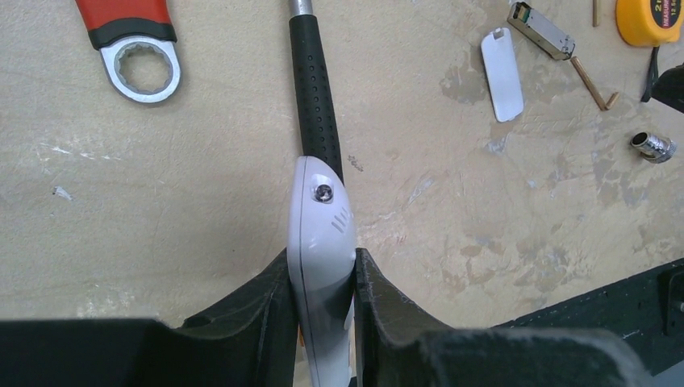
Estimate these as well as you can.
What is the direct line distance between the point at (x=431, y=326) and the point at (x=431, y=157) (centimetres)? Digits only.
16.6
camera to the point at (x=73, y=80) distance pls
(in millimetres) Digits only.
155
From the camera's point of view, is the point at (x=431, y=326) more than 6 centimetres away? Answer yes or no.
Yes
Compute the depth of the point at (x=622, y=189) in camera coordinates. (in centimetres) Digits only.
31.3
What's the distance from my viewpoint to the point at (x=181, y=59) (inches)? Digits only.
6.7
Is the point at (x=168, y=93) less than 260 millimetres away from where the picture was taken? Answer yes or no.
Yes
